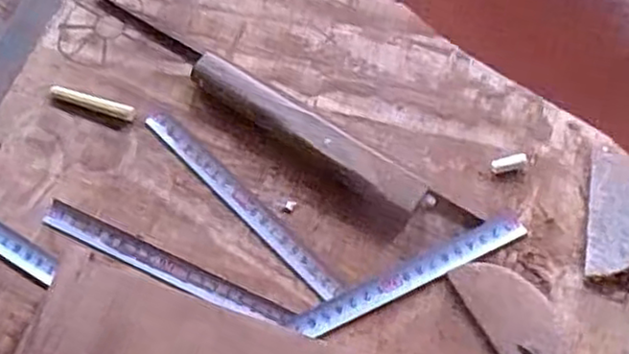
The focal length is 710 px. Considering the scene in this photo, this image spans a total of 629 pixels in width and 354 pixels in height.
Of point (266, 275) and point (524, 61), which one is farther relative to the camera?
point (266, 275)

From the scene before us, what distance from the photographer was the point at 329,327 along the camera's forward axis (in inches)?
18.06

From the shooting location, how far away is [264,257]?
18.81 inches

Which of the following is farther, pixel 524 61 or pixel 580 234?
pixel 580 234

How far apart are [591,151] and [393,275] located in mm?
177

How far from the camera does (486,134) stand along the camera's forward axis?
52.2 cm

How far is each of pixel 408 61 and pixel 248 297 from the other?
22.1 centimetres

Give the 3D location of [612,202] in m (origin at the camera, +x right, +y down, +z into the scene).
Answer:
(0.209, 0.018, 0.499)

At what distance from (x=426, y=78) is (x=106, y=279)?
0.906 feet

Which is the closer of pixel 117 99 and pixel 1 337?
pixel 1 337

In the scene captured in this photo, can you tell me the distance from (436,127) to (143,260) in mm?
231

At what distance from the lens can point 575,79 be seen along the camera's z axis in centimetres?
30.5

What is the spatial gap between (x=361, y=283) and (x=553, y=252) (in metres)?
0.14

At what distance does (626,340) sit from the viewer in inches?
18.16

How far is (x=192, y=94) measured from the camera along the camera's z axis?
20.63 inches

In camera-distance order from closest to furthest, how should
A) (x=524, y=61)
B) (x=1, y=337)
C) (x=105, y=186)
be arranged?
(x=524, y=61) → (x=1, y=337) → (x=105, y=186)

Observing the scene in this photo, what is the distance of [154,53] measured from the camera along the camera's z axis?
1.773 feet

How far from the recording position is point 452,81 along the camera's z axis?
54.0 cm

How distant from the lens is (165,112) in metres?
0.52

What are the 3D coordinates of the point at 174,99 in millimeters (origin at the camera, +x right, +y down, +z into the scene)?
(-104, -58, 523)

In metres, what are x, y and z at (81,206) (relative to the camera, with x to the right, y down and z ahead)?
(-0.161, 0.021, 0.488)

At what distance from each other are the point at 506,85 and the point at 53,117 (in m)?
0.34

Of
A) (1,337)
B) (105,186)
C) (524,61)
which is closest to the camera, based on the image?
(524,61)
